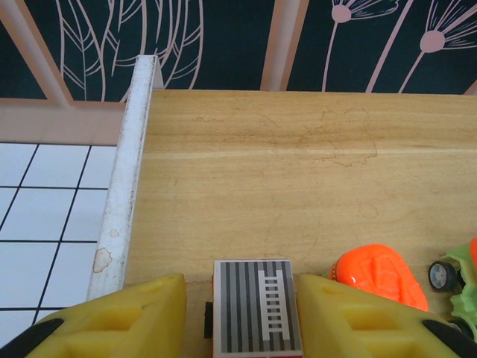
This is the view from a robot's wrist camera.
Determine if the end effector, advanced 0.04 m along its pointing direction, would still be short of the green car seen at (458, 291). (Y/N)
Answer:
N
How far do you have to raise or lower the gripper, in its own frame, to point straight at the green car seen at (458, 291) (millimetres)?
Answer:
25 mm down
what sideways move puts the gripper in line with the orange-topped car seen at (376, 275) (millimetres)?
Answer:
45 mm to the right
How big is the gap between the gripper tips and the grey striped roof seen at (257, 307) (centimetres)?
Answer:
0.8 cm
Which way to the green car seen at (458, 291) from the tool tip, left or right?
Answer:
right
